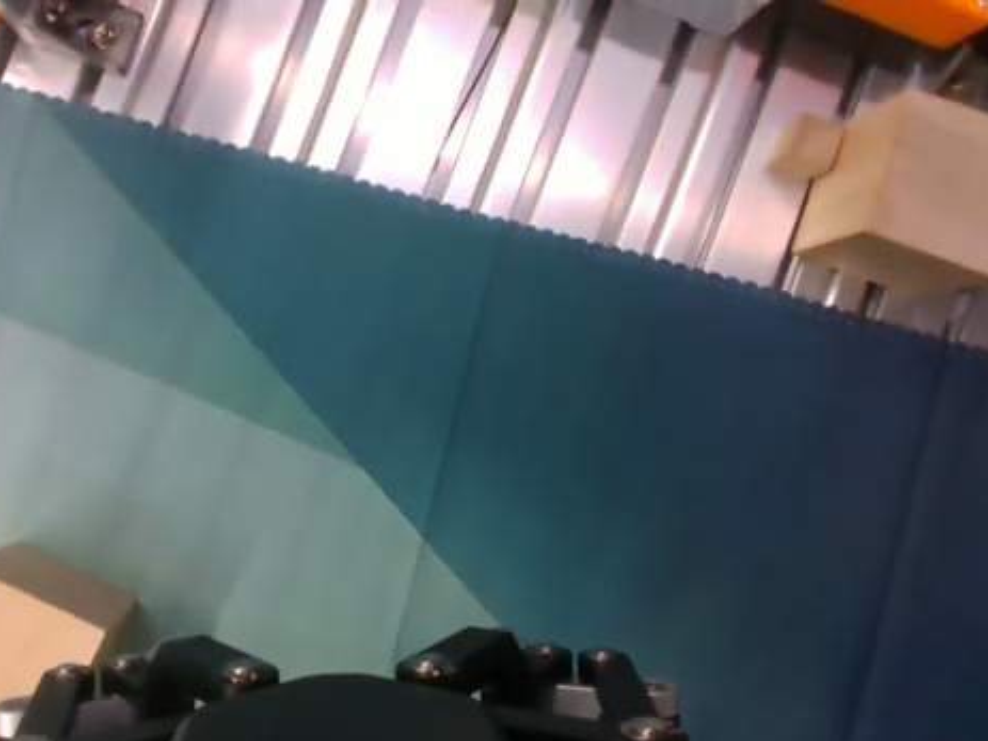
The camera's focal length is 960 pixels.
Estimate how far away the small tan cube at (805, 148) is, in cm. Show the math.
Actual span ≈ 2.4 cm
Endpoints: (781, 139), (835, 160)
Span in pixels = √((835 - 781)² + (160 - 139)²) = 58 px
Distance = focal length × actual span / span in pixels = 960 × 2.4 / 58 = 39.7 cm
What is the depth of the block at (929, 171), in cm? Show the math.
Actual span ≈ 8.1 cm
Endpoints: (888, 289), (954, 104)
Span in pixels = √((954 - 888)² + (289 - 104)²) = 196 px
Distance = focal length × actual span / span in pixels = 960 × 8.1 / 196 = 39.7 cm
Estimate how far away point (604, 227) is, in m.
0.43
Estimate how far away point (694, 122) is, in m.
0.43
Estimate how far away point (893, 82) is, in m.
0.44
